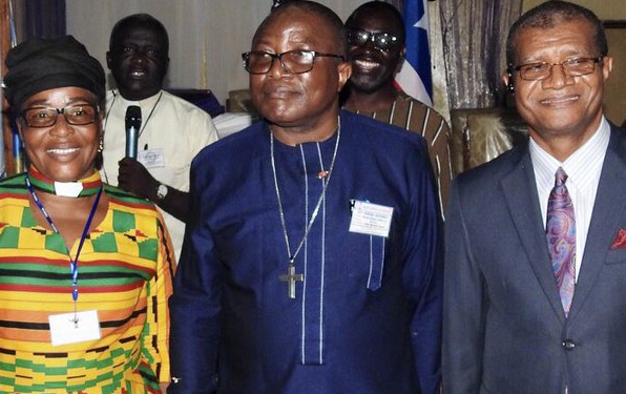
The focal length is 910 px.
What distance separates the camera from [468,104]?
8.98 meters

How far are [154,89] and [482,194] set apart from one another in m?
2.16

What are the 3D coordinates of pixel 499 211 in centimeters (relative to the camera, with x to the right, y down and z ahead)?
(40, 3, 202)

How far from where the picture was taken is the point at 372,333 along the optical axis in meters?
2.01

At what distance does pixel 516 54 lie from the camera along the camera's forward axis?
1.98 meters

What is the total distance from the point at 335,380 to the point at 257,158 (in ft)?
1.78

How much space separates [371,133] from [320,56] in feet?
0.81

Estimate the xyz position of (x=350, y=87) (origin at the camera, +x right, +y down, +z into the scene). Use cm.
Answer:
(14, -43, 360)

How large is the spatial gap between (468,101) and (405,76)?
175 inches

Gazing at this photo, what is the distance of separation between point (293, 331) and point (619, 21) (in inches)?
310

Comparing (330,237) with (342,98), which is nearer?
(330,237)

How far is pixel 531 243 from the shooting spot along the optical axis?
6.46ft

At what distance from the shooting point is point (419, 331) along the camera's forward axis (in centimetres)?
218

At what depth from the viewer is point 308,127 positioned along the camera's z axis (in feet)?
6.89

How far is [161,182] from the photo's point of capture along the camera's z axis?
146 inches

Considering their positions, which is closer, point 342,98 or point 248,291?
point 248,291

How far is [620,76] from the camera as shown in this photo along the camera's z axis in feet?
30.0

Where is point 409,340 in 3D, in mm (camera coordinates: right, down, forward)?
(218, 330, 2124)

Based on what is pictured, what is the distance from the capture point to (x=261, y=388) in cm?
200

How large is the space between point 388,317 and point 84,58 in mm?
879

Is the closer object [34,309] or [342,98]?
[34,309]
